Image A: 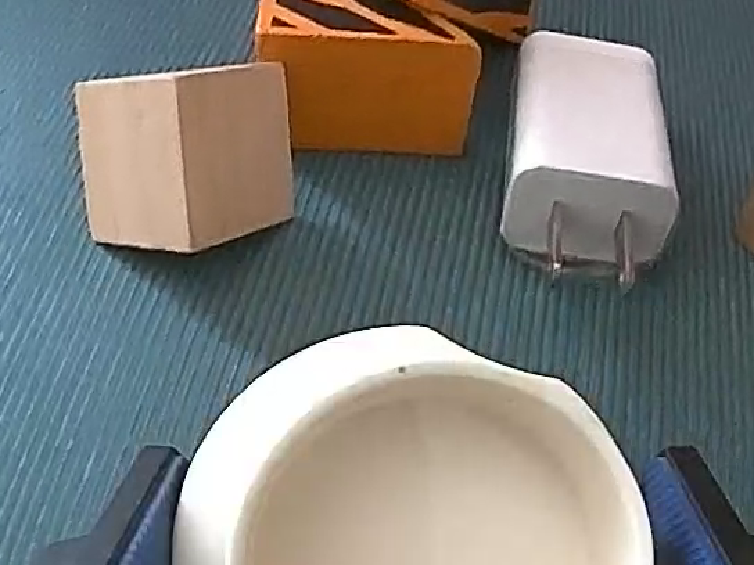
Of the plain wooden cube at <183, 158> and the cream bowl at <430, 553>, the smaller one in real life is the plain wooden cube.
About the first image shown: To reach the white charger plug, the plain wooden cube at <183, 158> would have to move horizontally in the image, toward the right.
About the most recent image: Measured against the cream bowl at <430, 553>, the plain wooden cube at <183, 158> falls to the left in the image.
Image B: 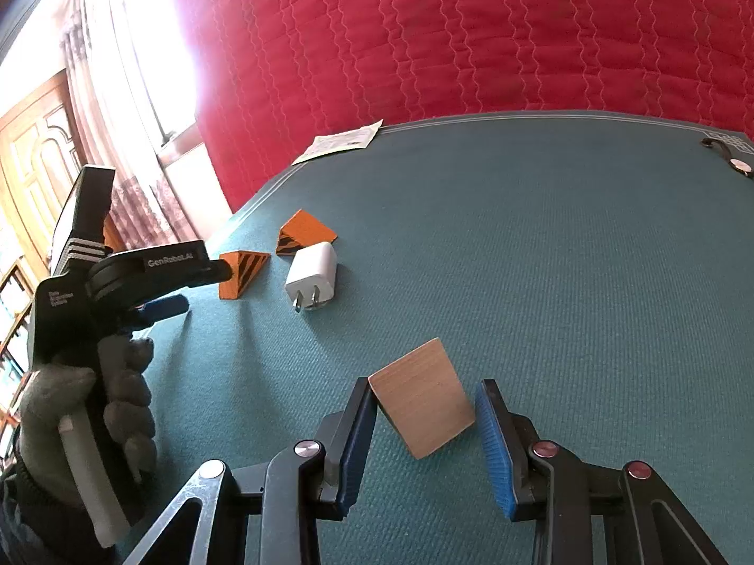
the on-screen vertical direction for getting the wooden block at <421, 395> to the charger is up
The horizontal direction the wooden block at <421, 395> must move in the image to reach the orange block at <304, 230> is left.
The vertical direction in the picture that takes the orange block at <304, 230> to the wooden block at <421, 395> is down.
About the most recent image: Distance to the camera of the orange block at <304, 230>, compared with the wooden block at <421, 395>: farther.
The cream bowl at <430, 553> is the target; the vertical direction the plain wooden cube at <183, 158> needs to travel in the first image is down.
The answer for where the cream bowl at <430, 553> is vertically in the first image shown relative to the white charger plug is down.
